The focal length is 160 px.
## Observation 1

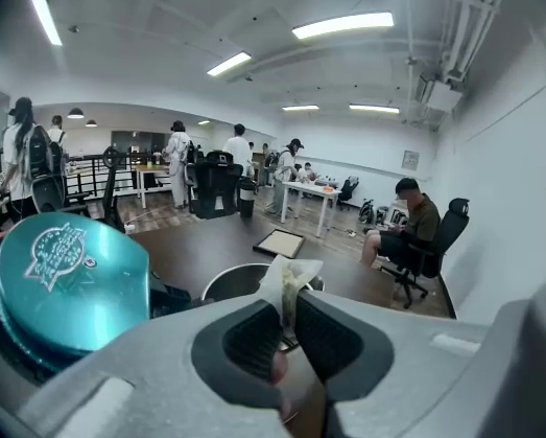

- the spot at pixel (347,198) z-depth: 4.62 m
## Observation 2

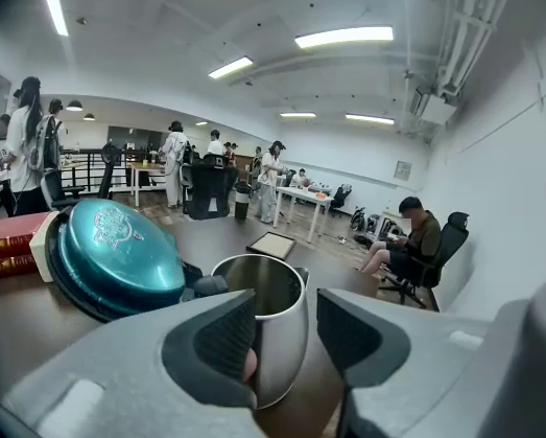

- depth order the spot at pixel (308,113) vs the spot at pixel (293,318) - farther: the spot at pixel (308,113)
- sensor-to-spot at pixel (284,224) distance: 3.17 m
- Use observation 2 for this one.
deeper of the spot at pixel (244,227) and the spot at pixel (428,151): the spot at pixel (428,151)
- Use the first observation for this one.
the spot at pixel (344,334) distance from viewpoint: 0.06 m
